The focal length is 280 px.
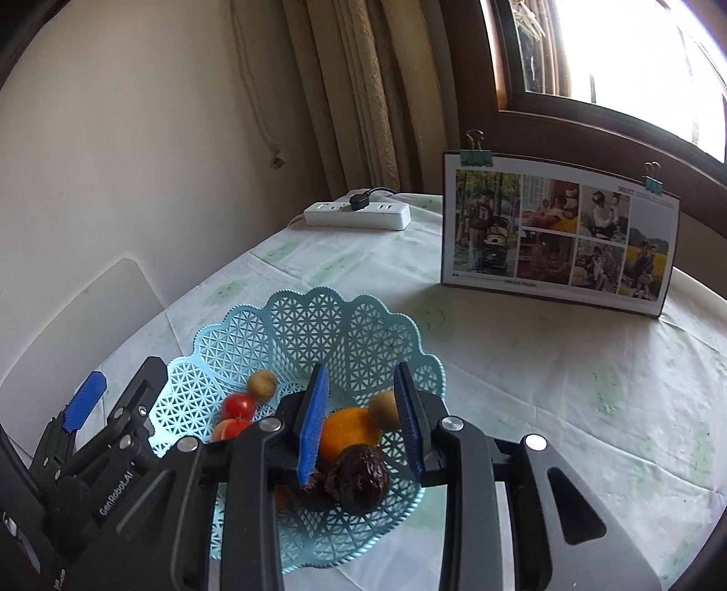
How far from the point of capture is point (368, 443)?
0.150 meters

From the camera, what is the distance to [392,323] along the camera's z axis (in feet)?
0.655

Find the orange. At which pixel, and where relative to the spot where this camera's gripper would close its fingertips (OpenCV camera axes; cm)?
[347, 430], offset (-1.0, 4.1, 2.5)

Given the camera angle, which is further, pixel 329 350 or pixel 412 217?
pixel 412 217

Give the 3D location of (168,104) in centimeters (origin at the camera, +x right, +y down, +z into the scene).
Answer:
(-45.8, -46.5, 41.8)

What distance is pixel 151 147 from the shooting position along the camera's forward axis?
0.439 meters

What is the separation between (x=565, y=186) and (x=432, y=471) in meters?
0.275

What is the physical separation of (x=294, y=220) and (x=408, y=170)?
34.3 centimetres

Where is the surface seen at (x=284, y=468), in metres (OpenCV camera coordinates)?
(-0.021, 0.045, 0.063)

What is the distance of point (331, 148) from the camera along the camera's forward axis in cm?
71.0

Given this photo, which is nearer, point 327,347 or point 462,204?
point 327,347

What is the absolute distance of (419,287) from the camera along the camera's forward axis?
0.992 feet

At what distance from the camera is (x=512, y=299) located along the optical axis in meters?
0.263

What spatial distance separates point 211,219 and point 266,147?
0.814ft

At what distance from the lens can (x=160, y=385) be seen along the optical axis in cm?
11.9

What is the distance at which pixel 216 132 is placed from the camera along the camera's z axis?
0.541 meters

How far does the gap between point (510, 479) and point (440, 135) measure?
2.373 ft

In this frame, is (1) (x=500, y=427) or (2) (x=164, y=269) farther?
(2) (x=164, y=269)
